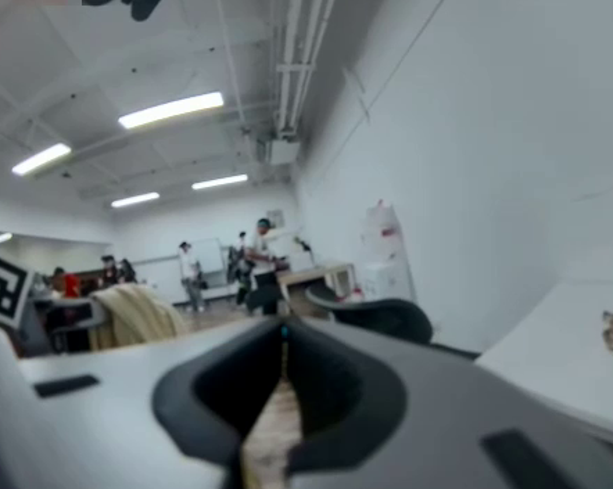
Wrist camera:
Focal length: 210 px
Determine whether the black office chair at (377, 317) is located at a distance greater than 0.7 feet from the camera. Return a boolean.
True
camera to pixel (132, 89) distance pls
Approximately 5.9 feet.
More than 10 feet between the camera and pixel (186, 262)? Return a boolean.
True
For this image, determine the depth of pixel (409, 158).
Approximately 4.3 feet.
What's the depth of pixel (301, 78) in this frame?
Approximately 5.5 feet.
does pixel (222, 46) exceed 2.3 feet in distance from the camera
Return a boolean.
True
what is distance of pixel (393, 169) to the camera
Approximately 5.0 feet.
How far back from the lens is pixel (411, 40)?
Approximately 2.8 feet.
